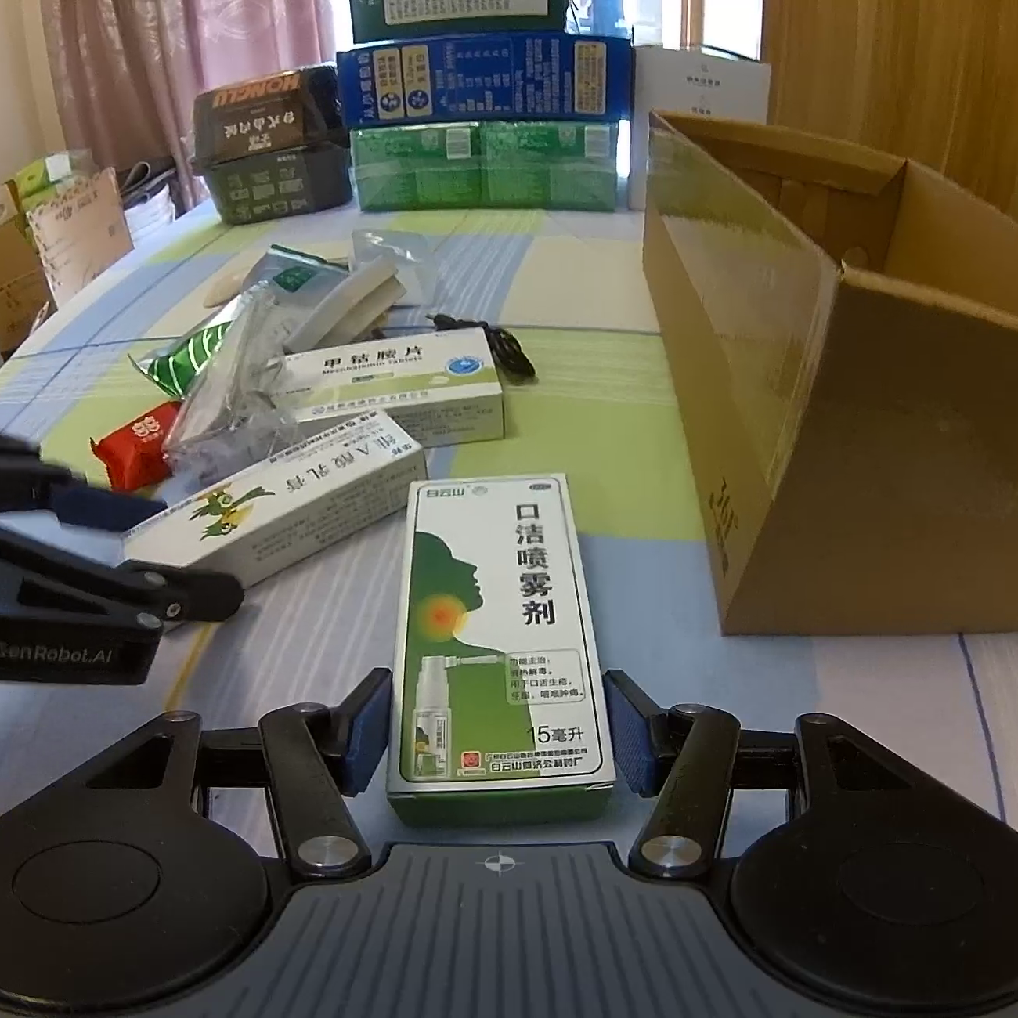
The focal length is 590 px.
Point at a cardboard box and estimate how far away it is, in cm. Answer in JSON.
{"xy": [498, 709], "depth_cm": 12.8}
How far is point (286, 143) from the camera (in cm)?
46.7
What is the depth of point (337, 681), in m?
0.18
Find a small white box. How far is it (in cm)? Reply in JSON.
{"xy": [302, 499], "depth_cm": 20.6}
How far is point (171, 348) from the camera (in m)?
0.28
